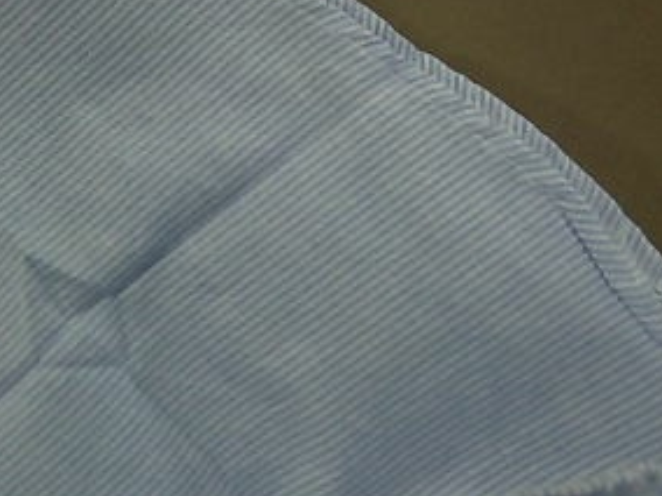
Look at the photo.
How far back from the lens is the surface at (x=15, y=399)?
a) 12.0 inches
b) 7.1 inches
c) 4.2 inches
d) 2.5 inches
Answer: a
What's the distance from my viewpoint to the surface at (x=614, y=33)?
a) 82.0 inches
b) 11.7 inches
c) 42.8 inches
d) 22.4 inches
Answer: b
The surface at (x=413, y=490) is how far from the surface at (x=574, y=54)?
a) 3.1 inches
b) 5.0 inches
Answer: b
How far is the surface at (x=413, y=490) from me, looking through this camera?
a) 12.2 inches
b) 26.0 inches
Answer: a
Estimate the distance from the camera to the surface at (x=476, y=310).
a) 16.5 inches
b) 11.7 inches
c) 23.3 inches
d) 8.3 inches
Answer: b
